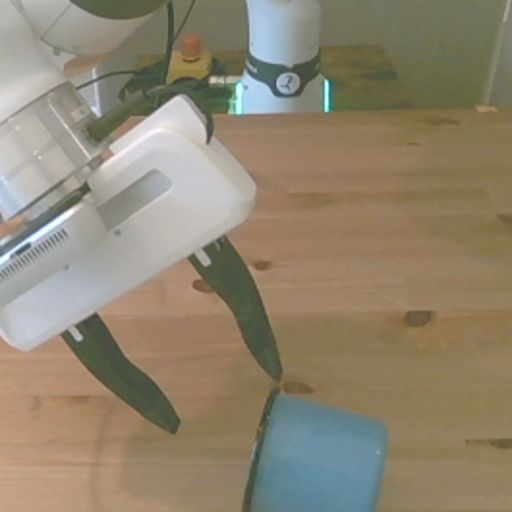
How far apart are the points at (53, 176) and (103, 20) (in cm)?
9.9
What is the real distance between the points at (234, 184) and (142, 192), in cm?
5.5
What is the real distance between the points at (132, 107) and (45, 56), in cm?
6.7
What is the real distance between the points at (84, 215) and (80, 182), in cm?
2.2
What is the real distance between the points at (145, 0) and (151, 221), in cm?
12.5
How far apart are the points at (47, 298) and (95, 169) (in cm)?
9.7
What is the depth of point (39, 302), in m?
0.48
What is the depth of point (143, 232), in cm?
44.6
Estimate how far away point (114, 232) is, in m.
0.45
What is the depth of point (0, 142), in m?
0.43
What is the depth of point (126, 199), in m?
0.45
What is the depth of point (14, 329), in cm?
49.8
